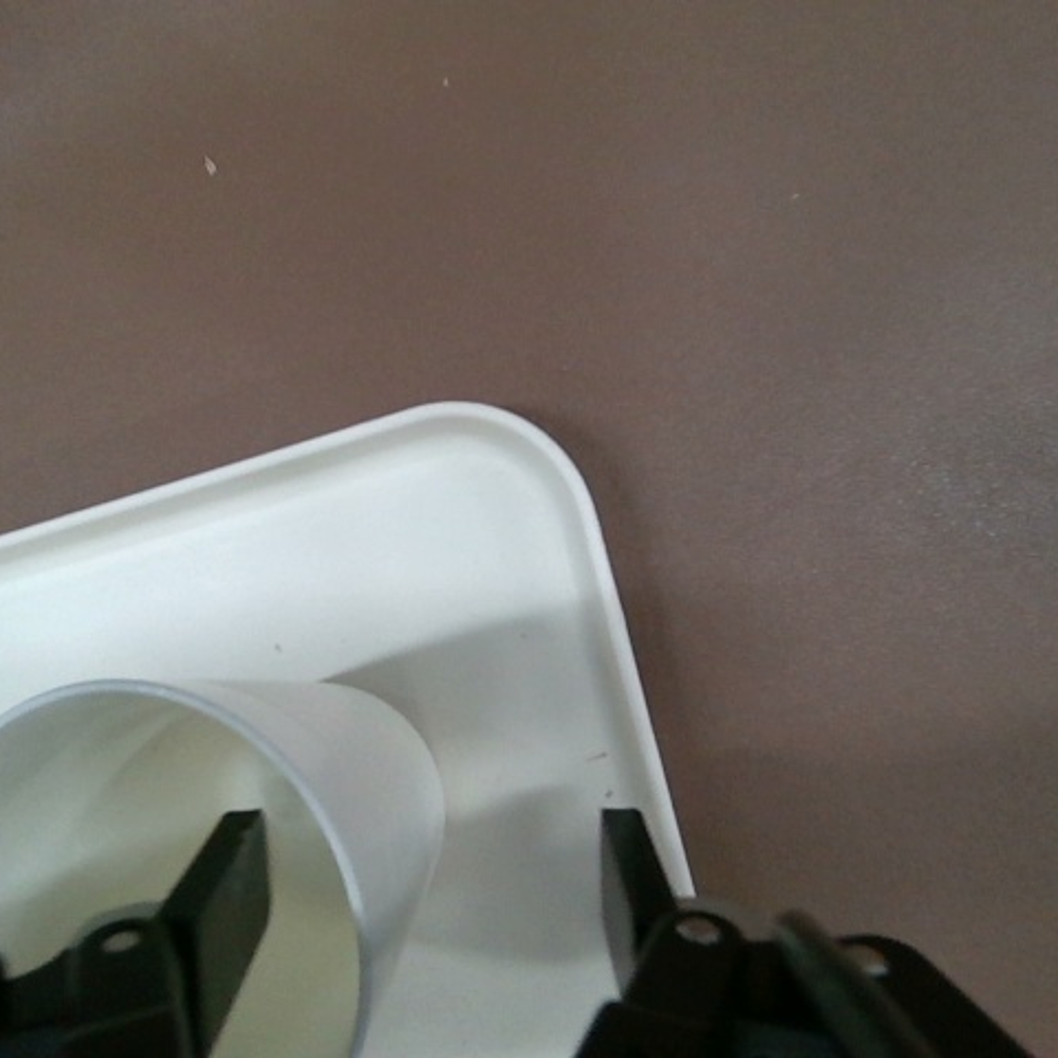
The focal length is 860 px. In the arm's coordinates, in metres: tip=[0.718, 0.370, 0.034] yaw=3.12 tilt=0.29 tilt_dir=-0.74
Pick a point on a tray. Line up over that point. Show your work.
Tray: at (413, 556)
Going straight down, the gripper lands at: (427, 843)
Error right in the image ≈ -0.012 m
Error up in the image ≈ 0.057 m
Image right, in the arm's axes = (cos(yaw), sin(yaw)) = (cos(3.12), sin(3.12)) = (-1.000, 0.022)
Image up, in the arm's axes = (-sin(yaw), cos(yaw)) = (-0.022, -1.000)
Move = error right × image right + error up × image up = -0.012 × (-1.000, 0.022) + 0.057 × (-0.022, -1.000) = (0.011, -0.057) m
Goal = tip + move = (0.718, 0.370) + (0.011, -0.057) = (0.729, 0.313) m
Distance to move = √(0.011² + (-0.057)²) = 0.058 m
Already lined up (within 0.02 m)? 0.058 ≥ 0.02, so no
